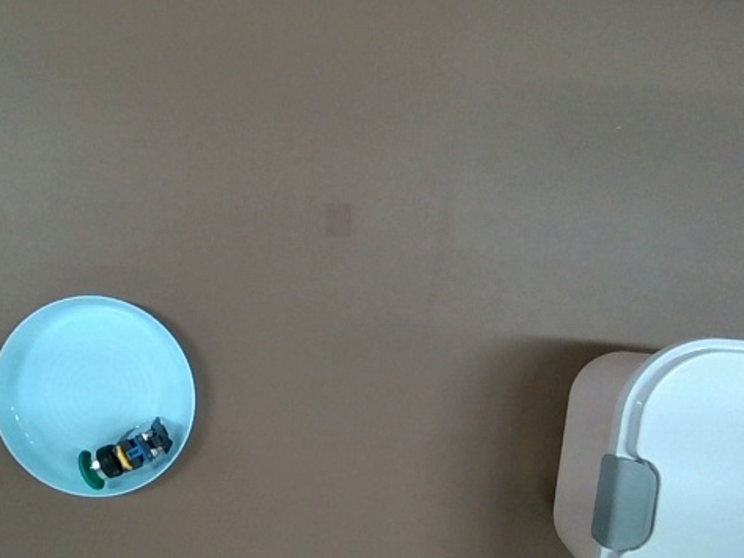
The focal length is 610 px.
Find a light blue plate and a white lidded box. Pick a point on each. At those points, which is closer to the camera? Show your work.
Light blue plate: pixel (52, 374), depth ~ 56.4 cm
White lidded box: pixel (702, 511), depth ~ 41.8 cm
Compare the depths: 41.8 < 56.4
Closer to the camera: white lidded box
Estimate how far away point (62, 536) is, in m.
0.582
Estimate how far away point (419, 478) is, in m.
0.574
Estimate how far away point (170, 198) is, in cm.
54.9
